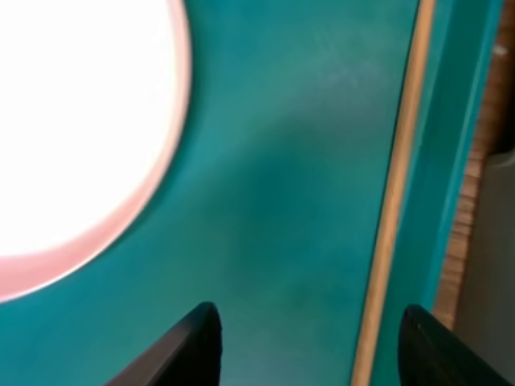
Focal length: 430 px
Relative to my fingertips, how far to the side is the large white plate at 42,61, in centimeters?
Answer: Left by 11.0cm
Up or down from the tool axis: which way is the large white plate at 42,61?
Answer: Up
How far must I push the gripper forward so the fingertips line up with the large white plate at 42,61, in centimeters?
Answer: Roughly 10.5cm
